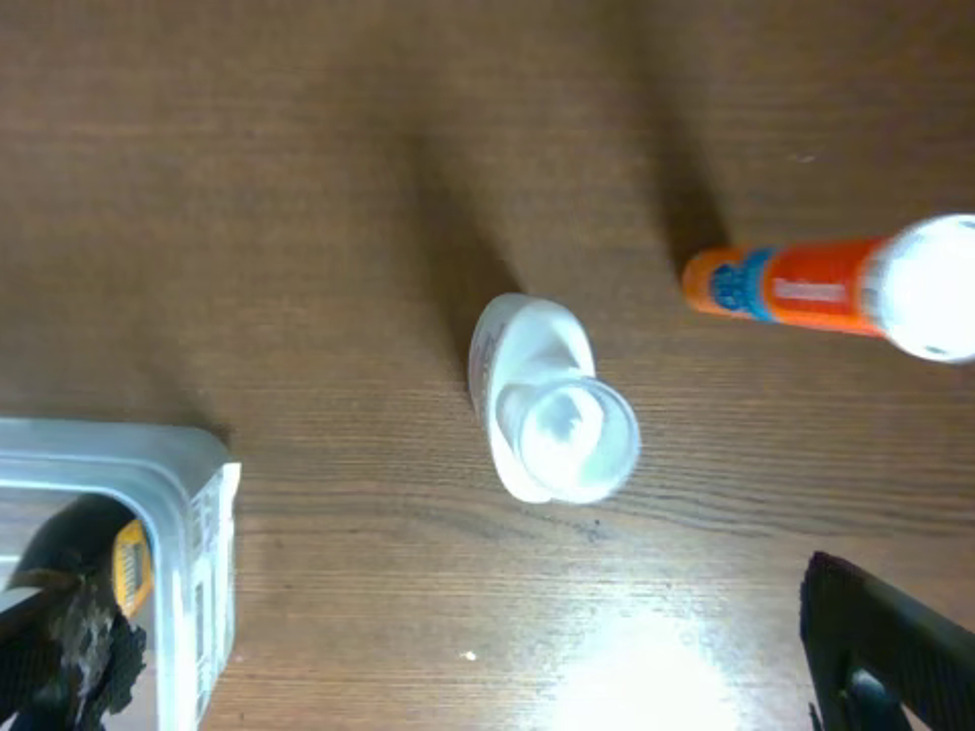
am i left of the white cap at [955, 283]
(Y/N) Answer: Y
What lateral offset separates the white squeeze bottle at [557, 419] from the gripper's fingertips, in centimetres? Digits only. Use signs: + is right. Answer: 2.9
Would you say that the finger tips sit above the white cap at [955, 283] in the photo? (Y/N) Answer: N
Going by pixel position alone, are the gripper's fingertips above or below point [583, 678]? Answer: above
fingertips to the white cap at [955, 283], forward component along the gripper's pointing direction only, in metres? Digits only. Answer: 0.078
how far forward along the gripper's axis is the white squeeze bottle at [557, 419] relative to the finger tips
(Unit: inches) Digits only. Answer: 2.6
